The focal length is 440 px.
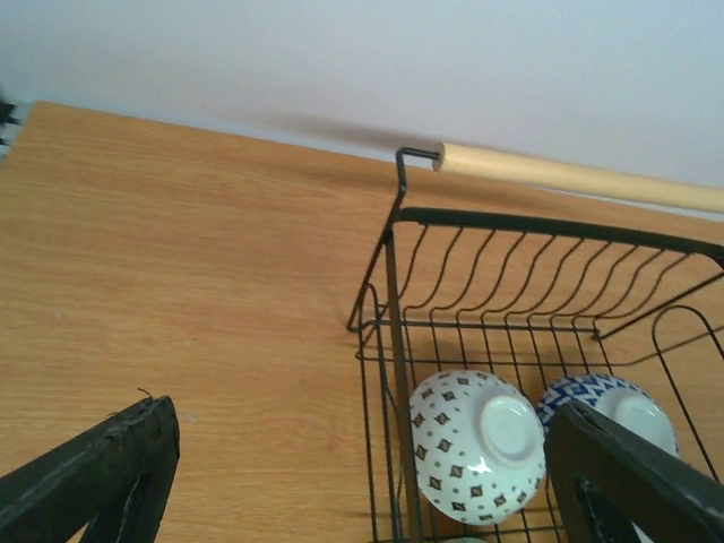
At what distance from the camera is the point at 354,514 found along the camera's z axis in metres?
0.330

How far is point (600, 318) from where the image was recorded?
491mm

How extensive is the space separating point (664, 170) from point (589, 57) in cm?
22.8

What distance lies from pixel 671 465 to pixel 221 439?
1.064 ft

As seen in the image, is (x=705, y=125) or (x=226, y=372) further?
(x=705, y=125)

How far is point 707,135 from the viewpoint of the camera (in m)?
0.508

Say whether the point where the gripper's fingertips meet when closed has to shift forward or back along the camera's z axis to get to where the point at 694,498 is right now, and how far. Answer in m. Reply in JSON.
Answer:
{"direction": "back", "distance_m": 0.040}

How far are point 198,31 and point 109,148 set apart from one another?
0.150 metres

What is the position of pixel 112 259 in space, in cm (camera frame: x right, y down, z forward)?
(-21.5, -0.7, 38.4)

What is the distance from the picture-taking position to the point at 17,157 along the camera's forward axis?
1.350 ft

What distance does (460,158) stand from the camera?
26.5 cm

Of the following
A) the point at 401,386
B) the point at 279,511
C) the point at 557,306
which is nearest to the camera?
the point at 401,386

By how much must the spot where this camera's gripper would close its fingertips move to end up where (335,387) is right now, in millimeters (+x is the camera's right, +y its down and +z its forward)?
(-20, 68, 282)

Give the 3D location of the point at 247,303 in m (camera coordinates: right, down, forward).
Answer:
(-0.099, 0.032, 0.396)

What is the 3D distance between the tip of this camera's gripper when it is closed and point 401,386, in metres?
0.141

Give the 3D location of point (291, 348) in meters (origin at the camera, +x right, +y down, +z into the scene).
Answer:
(-0.058, 0.070, 0.384)

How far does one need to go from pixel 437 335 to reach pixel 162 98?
0.369 metres

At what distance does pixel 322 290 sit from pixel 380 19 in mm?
248

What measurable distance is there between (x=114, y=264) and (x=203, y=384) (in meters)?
0.134

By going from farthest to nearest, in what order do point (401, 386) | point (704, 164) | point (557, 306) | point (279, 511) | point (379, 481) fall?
point (704, 164) > point (557, 306) > point (379, 481) > point (279, 511) > point (401, 386)

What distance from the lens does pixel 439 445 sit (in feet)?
1.029

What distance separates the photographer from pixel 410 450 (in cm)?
22.2

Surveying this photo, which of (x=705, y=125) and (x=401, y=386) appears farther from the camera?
(x=705, y=125)

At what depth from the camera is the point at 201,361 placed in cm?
35.9

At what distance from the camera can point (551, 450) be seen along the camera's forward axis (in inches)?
3.66

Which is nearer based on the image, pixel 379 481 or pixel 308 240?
pixel 379 481

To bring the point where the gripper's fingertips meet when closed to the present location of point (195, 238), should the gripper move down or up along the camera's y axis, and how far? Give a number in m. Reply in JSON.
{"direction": "up", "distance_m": 0.062}
